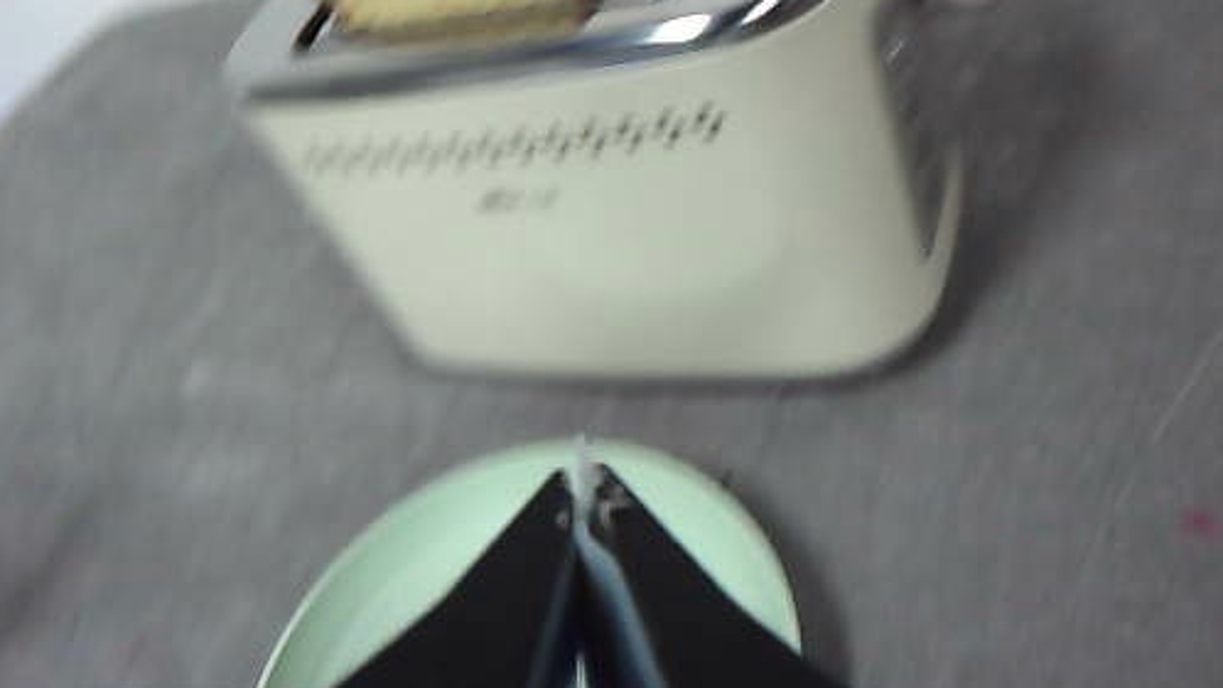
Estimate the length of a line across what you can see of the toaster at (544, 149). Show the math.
Actual span ≈ 22.7 cm
Edge pixels: (307, 202), (900, 71)
Apparent span = √((900 − 307)² + (202 − 71)²) = 607 px
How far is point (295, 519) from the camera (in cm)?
49.6
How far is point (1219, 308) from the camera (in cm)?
40.4
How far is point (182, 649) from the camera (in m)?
0.466
